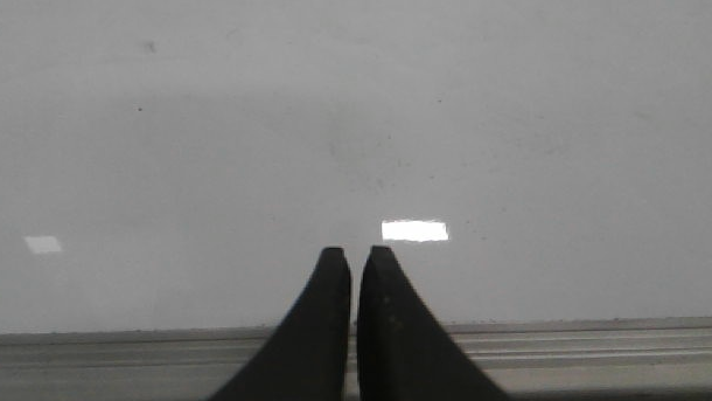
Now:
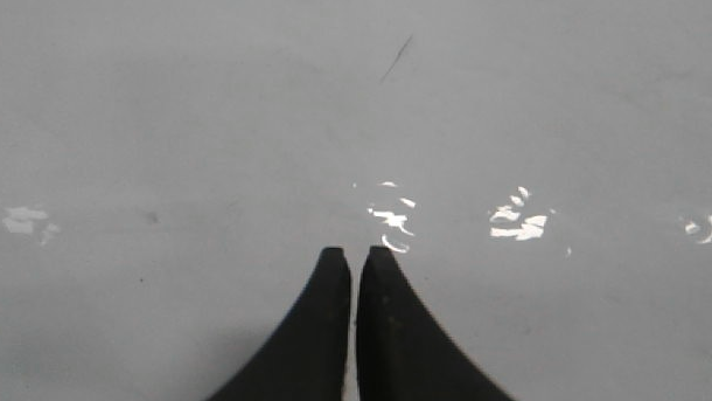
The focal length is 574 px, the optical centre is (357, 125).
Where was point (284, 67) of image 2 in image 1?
out of view
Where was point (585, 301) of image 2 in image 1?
[612, 117]
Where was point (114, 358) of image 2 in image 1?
[113, 184]
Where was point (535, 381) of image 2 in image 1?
[561, 203]
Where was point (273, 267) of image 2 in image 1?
[278, 89]
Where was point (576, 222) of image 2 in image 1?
[598, 36]
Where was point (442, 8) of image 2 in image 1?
out of view
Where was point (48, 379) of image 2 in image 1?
[42, 208]
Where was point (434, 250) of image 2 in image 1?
[448, 69]
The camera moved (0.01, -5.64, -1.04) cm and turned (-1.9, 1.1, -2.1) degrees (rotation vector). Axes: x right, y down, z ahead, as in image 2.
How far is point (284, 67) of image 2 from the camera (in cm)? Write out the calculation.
Match in image 1: out of view, so can't triangulate
Estimated depth ≈ 17.0 cm
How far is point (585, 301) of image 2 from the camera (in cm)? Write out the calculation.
Match in image 1: (612, 117)
Lens distortion: small
Corrected for the turn = (612, 117) rotated by (1.9, -1.1, 2.1) degrees = (600, 107)
Parallax in y = 107 - 301 = -194 px
Pixels from centre = 107 - 125 = -18 px
Depth = (focal length × move down - pixels from centre × move ahead) / parallax = (574 × (-5.64) - (-18) × (-1.04)) / (-194) = (-3237.36 - 18.72) / (-194) = -3256.08 / (-194) = 16.8 cm
